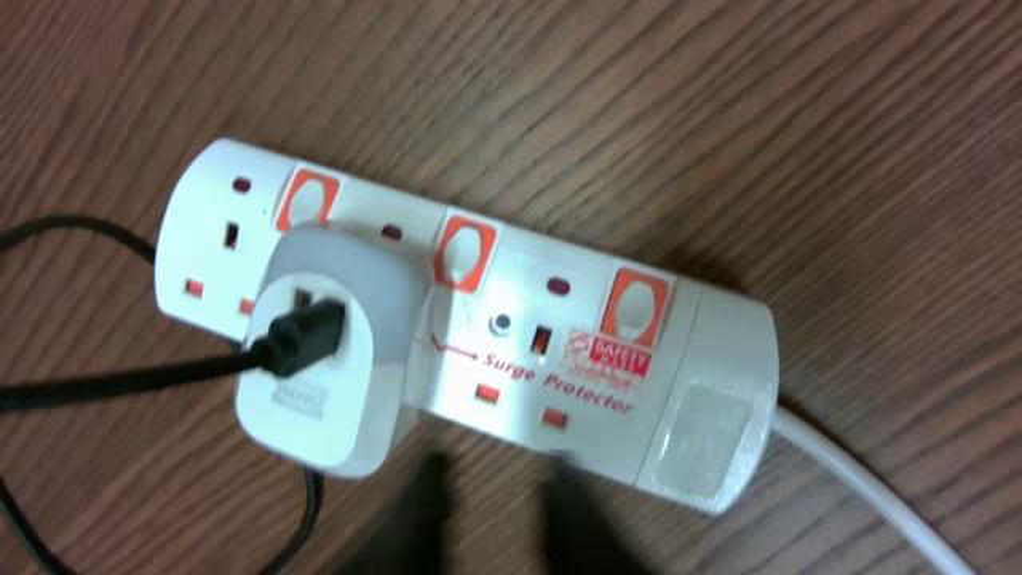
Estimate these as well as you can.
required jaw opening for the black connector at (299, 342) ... 1.3cm
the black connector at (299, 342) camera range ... 11.5cm
